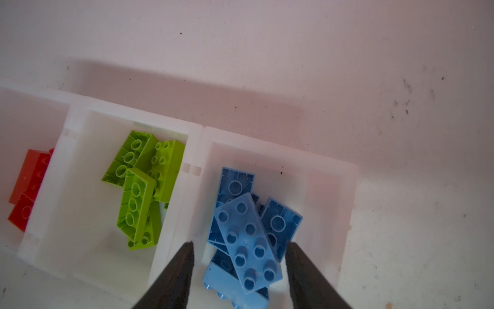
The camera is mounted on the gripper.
### Which vertical direction in the image takes the gripper toward the blue lego at (258, 268), down or up?
down

### If the lime green lego at (138, 150) had to go to where the blue lego at (258, 268) is, what would the move be in the camera's left/right, up/down and forward/back directions? I need it in inches. No need to be exact. Positive means right and up and forward.
(+5, -3, -3)

